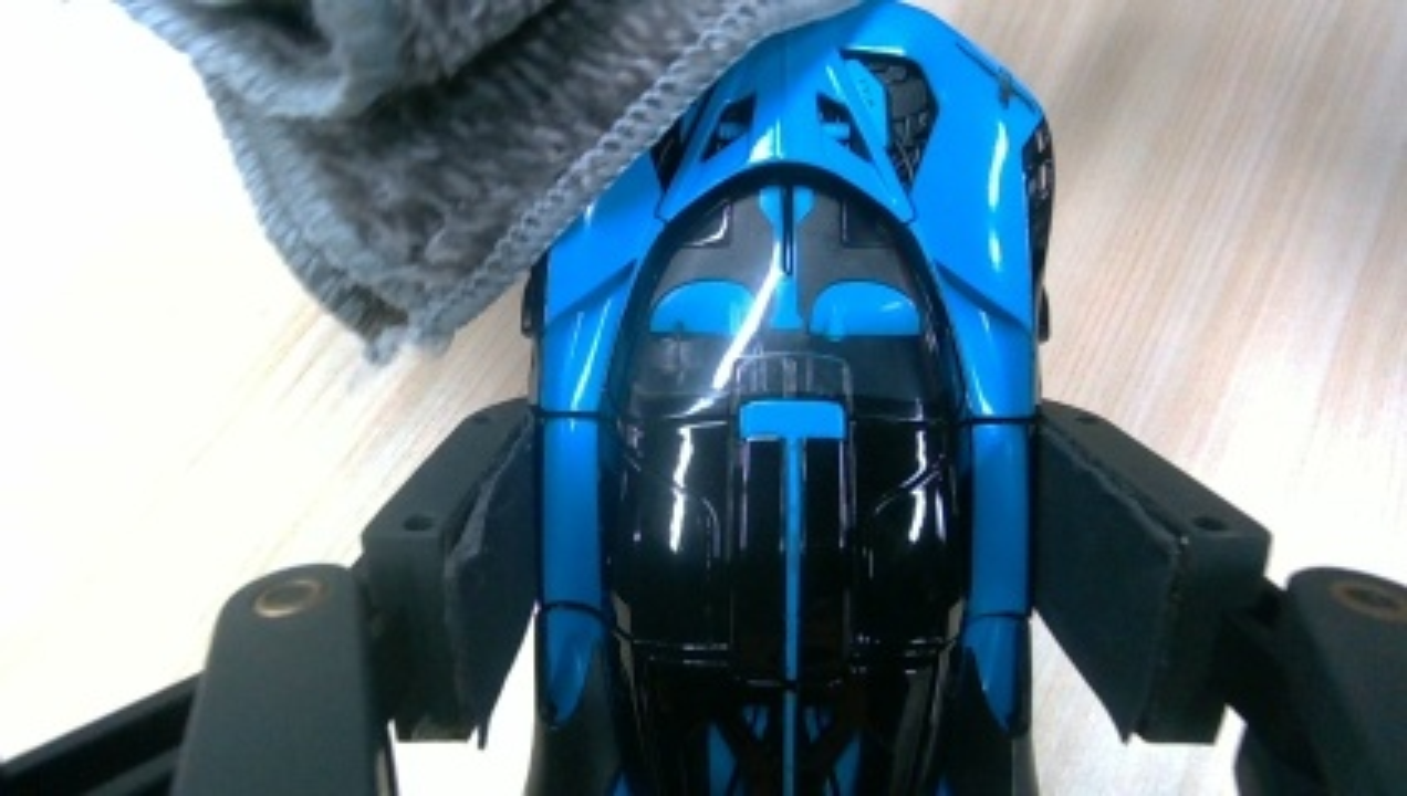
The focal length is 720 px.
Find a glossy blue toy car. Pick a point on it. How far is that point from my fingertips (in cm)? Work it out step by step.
Where the fingertips would meet: at (765, 446), depth: about 11.4 cm
Glossy blue toy car: at (784, 293), depth: about 8.1 cm
Ahead = object depth - fingertip depth = 8.1 - 11.4 = -3.3 cm
Right of the fingertips: about -0.1 cm
Down from the fingertips: about -1.9 cm
Total distance = sqrt(ahead^2 + right^2 + down^2) = sqrt((-3.3)^2 + (-0.1)^2 + (-1.9)^2) = 3.8 cm
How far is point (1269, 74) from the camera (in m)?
0.197
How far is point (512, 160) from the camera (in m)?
0.088
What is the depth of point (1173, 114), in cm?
19.2
